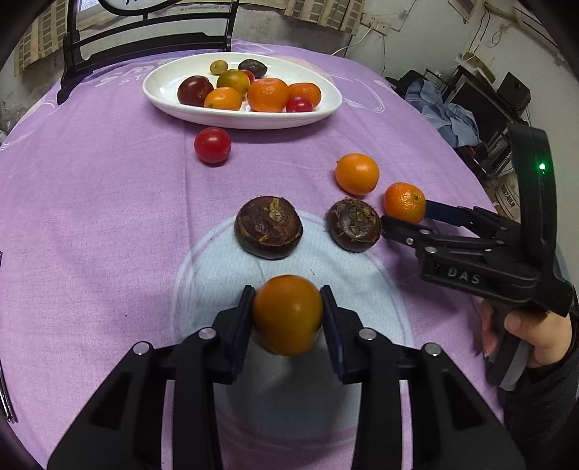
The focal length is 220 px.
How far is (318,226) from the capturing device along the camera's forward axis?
0.535ft

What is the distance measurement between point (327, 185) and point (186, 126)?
0.496 feet

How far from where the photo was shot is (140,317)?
0.330 feet

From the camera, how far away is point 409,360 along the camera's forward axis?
0.065 meters

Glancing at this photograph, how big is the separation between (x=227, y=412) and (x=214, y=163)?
177 millimetres

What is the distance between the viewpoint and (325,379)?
0.355ft

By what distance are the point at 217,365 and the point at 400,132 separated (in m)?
0.381

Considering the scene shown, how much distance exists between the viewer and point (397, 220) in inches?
6.21

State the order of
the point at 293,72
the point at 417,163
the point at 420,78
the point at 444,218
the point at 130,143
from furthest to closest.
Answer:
the point at 420,78, the point at 293,72, the point at 417,163, the point at 444,218, the point at 130,143

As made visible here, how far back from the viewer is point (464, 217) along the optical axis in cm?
16.5

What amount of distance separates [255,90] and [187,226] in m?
0.156

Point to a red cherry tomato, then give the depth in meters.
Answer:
(212, 145), 0.153 meters

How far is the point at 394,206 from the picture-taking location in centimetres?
17.6

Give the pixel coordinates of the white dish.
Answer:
(159, 94)

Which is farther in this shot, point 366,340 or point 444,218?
point 444,218

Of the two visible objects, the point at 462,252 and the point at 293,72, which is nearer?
the point at 462,252

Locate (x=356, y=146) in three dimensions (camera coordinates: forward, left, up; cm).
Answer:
(24.0, -8.4, 10.9)

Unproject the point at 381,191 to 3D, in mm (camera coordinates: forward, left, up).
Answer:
(208, -97, 48)

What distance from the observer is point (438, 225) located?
0.675 ft

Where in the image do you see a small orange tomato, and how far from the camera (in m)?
[287,313], 0.095 m

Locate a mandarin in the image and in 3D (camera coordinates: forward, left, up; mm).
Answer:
[405, 202], at (171, -102, 31)
